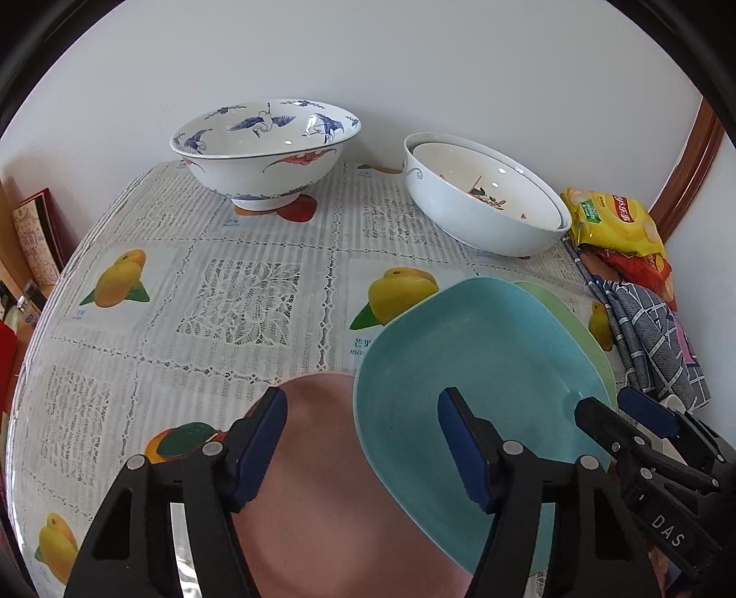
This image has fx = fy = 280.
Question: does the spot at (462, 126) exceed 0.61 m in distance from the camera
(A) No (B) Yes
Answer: A

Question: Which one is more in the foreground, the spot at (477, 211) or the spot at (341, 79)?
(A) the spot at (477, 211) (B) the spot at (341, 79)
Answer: A

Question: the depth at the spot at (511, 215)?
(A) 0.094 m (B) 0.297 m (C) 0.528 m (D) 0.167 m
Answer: B

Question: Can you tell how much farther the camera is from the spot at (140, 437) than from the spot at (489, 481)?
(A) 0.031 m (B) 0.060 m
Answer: B

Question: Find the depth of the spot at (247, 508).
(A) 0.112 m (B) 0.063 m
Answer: A

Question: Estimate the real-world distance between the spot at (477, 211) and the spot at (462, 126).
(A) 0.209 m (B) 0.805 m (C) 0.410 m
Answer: A

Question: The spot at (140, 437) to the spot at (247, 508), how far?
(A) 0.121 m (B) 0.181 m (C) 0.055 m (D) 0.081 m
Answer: D

